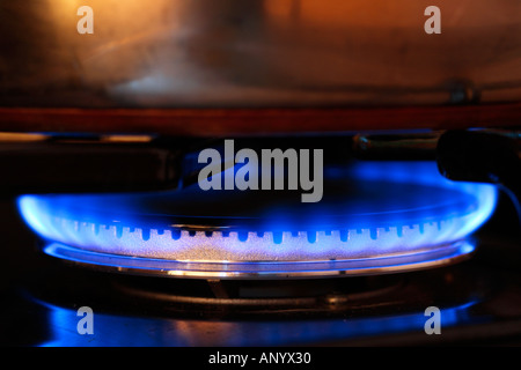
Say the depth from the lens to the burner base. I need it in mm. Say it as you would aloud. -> Two hundred fourteen millimetres.
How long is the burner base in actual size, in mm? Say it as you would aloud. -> Ninety-three millimetres.
